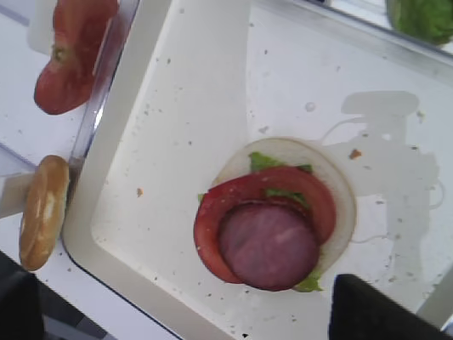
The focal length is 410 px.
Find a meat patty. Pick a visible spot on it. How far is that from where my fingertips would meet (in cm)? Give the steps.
Where the fingertips would meet: pixel (186, 305), depth: about 11.9 cm
Meat patty: pixel (268, 246), depth: about 24.8 cm
Ahead = object depth - fingertip depth = 24.8 - 11.9 = 12.9 cm
Right of the fingertips: about 4.9 cm
Down from the fingertips: about 0.0 cm
Distance = sqrt(ahead^2 + right^2 + down^2) = sqrt(12.9^2 + 4.9^2 + 0.0^2) = 13.8 cm
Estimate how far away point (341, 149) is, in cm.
25.3
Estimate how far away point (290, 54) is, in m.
0.256
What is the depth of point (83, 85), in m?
0.296
